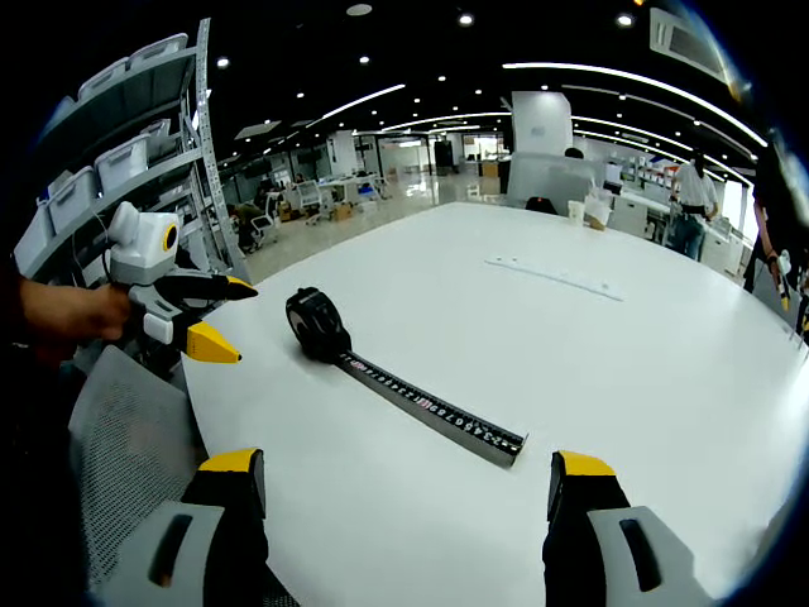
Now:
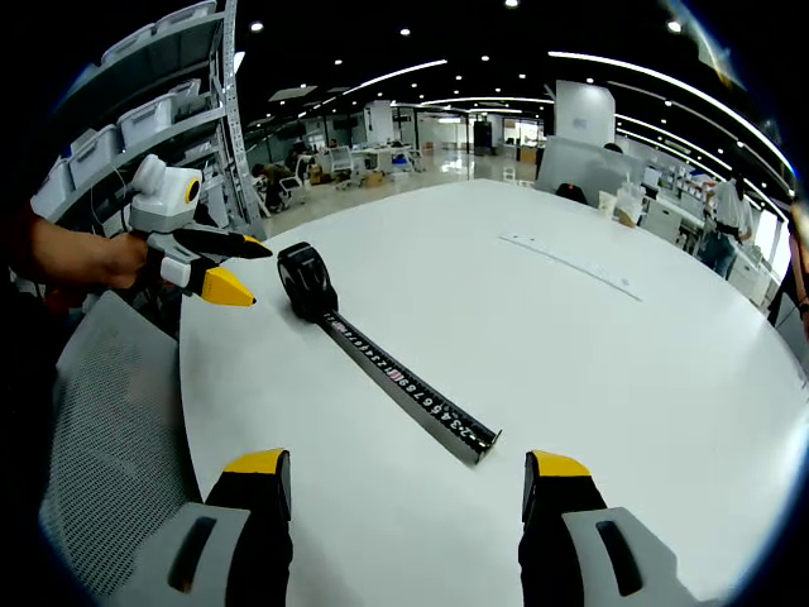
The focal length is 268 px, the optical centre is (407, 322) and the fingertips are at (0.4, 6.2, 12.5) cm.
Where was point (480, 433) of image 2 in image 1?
[510, 439]
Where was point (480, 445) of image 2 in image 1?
[513, 449]
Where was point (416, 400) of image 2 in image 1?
[449, 422]
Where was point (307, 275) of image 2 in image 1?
[322, 319]
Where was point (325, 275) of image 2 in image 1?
[337, 317]
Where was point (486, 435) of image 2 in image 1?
[515, 440]
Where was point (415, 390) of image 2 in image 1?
[445, 413]
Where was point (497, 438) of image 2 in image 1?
[525, 441]
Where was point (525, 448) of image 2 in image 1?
[551, 449]
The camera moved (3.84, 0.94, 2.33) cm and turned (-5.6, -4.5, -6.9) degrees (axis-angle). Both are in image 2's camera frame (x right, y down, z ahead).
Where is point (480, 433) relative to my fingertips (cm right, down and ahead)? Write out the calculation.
In image 1: (510, 439)
Lens distortion: too large to triangulate
Depth ≈ 17.9 cm
Right of the camera ≈ 5.3 cm
Down from the camera ≈ 8.0 cm
From the fingertips = (right, down, depth) - fingertips = (5.3, 8.0, 17.9) - (0.4, 6.2, 12.5) = (4.9, 1.8, 5.4) cm
Between the fingers? no
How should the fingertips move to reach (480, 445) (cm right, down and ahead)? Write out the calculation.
In image 1: (513, 449)
Lens distortion: too large to triangulate
Depth ≈ 17.1 cm
Right of the camera ≈ 5.2 cm
Down from the camera ≈ 8.7 cm
From the fingertips = (right, down, depth) - fingertips = (5.2, 8.7, 17.1) - (0.4, 6.2, 12.5) = (4.8, 2.5, 4.6) cm
Between the fingers? no
